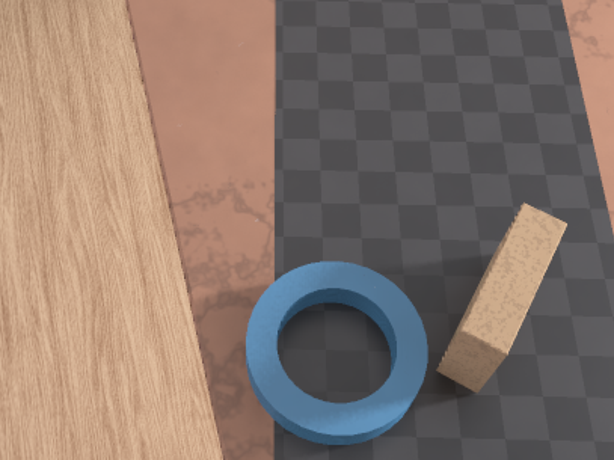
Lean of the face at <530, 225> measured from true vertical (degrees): 90
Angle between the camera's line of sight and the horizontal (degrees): 63
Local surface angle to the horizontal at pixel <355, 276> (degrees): 0
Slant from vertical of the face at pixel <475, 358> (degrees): 0
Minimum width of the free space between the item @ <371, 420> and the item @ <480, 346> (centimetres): 1.0
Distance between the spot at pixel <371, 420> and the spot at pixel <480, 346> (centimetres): 8.0
